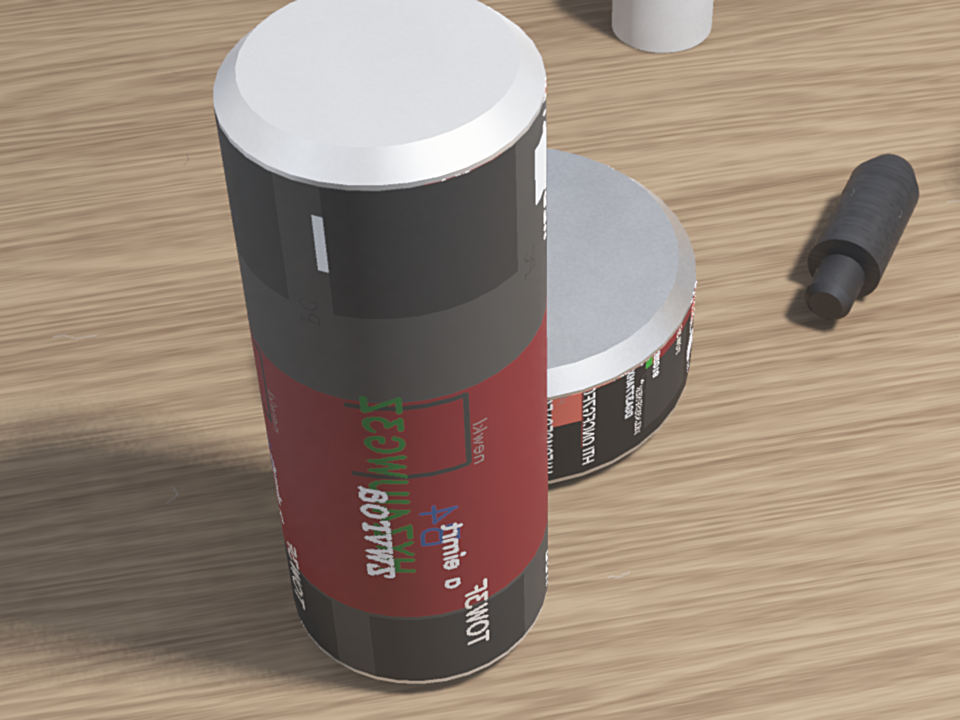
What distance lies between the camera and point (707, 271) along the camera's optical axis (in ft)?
1.468

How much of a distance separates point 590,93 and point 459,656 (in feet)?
0.664

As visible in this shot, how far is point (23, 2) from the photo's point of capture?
543mm

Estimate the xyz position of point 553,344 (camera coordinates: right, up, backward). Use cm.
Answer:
(1.5, 0.3, -38.0)

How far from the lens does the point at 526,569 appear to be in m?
0.350

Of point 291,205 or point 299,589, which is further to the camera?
point 299,589

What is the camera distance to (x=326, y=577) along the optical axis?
34.2 centimetres

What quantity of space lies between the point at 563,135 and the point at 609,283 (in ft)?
0.346

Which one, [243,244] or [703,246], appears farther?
[703,246]

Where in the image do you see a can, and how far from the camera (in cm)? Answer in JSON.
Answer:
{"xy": [398, 320], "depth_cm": 28.8}

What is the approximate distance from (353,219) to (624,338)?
119mm

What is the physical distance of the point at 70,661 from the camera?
368 millimetres

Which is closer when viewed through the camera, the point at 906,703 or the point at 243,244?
the point at 243,244

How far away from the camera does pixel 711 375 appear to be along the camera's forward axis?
42.1cm

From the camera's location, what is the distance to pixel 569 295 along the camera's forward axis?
391 mm

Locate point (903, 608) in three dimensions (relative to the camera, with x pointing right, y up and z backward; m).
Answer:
(0.087, -0.051, -0.371)

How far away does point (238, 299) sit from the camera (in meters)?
0.445

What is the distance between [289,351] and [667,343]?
0.112 meters
